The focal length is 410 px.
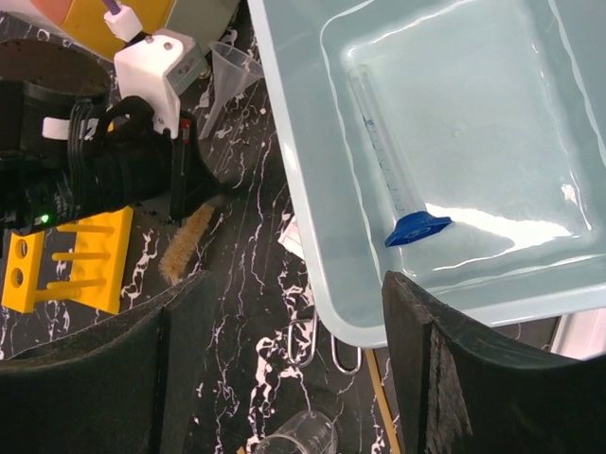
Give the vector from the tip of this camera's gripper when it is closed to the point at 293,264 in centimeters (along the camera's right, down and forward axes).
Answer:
(-0.7, 1.9, 26.9)

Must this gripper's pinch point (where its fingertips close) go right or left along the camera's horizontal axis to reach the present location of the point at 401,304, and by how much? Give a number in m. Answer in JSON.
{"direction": "right", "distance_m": 0.030}

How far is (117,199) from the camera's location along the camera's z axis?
0.311 m

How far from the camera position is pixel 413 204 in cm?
36.3

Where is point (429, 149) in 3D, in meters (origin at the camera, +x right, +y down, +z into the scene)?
(0.113, -0.069, 0.363)

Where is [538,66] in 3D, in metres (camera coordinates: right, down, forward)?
(0.195, -0.133, 0.331)

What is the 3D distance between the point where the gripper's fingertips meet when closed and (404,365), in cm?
5.2

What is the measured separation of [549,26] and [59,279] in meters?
0.617

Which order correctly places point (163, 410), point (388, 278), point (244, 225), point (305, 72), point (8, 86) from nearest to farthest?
point (163, 410), point (388, 278), point (8, 86), point (305, 72), point (244, 225)

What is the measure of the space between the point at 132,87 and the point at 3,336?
49.0 cm

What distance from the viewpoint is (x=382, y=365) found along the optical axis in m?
0.374

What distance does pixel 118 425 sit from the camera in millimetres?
78

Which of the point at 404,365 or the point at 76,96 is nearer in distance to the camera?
the point at 404,365

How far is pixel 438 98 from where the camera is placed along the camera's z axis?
363 millimetres

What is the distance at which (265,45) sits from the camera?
10.83 inches

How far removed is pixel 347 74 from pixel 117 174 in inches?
8.88

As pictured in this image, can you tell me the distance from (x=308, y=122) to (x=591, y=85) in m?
0.197

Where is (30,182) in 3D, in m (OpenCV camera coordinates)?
(-0.167, -0.028, 0.256)

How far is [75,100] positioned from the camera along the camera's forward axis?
23.3 cm

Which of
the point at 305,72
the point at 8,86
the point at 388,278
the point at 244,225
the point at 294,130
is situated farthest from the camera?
the point at 244,225

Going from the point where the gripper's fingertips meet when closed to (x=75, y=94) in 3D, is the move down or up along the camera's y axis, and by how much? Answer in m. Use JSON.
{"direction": "up", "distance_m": 0.093}

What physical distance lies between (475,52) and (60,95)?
320mm

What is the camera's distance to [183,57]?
0.997ft

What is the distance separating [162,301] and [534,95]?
1.126 feet

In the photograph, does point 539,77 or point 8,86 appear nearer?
point 8,86

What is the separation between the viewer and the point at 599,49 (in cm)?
24.9
